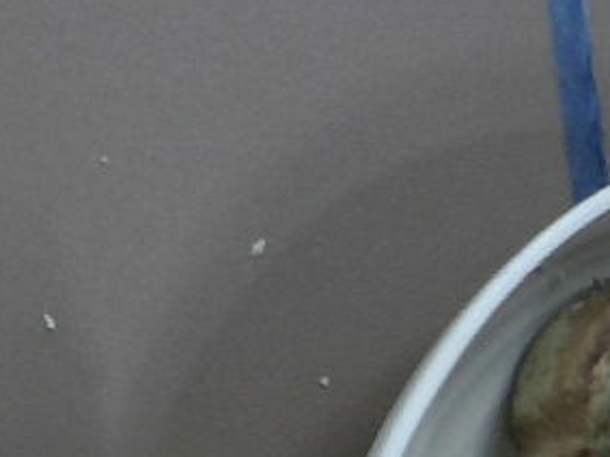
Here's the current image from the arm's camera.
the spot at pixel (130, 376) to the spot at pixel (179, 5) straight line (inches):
2.7
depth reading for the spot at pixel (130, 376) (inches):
6.8
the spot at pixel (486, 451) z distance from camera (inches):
7.1
